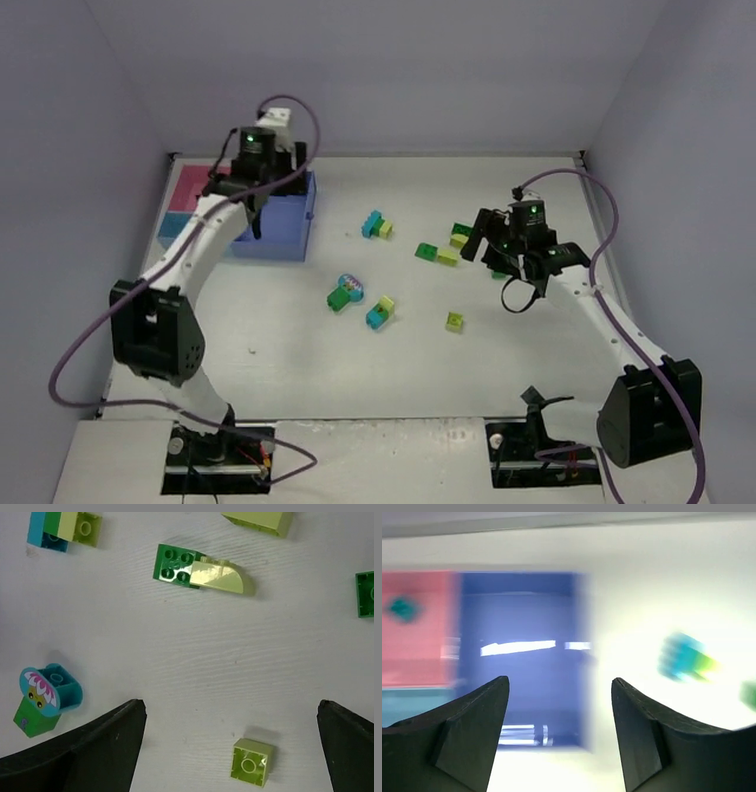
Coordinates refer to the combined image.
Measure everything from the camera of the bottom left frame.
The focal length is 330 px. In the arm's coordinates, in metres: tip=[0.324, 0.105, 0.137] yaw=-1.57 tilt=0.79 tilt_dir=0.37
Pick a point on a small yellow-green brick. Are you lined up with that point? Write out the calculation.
Small yellow-green brick: at (253, 762)
Going straight down, the gripper lands at: (288, 666)
Gap right in the picture ≈ -0.025 m
Gap up in the picture ≈ -0.082 m
Picture right, in the arm's axes = (cos(yaw), sin(yaw)) = (cos(-1.57), sin(-1.57)) = (0.001, -1.000)
Picture up, in the arm's axes = (-sin(yaw), cos(yaw)) = (1.000, 0.001)
Move = gap right * picture right + gap up * picture up = -0.025 * (0.001, -1.000) + (-0.082) * (1.000, 0.001) = (-0.082, 0.025) m
New position = tip + move = (0.324, 0.105) + (-0.082, 0.025) = (0.242, 0.130) m
Length of the move = sqrt((-0.082)^2 + 0.025^2) = 0.086 m
Lined up (within 0.02 m)? 0.086 >= 0.02, so no
